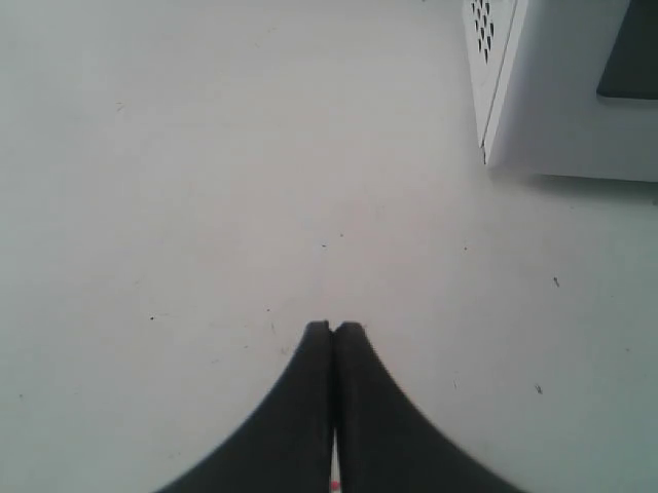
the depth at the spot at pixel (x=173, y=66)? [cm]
Roughly 51.3 centimetres from the viewpoint.
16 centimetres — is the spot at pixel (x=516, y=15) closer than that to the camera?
Nope.
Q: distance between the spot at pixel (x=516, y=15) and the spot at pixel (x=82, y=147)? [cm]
roughly 32.7 centimetres
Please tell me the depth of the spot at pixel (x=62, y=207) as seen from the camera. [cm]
About 35.0 centimetres.
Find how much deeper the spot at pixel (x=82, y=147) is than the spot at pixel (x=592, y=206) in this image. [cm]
The spot at pixel (x=82, y=147) is farther by 5.6 centimetres.
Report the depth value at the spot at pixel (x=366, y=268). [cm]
I'd say 30.7 centimetres.
